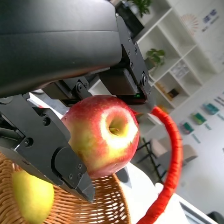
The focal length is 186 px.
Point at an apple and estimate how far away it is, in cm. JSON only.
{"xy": [103, 135], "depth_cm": 12.5}
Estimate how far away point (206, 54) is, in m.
3.441
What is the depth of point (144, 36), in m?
3.472
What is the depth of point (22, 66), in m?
0.060
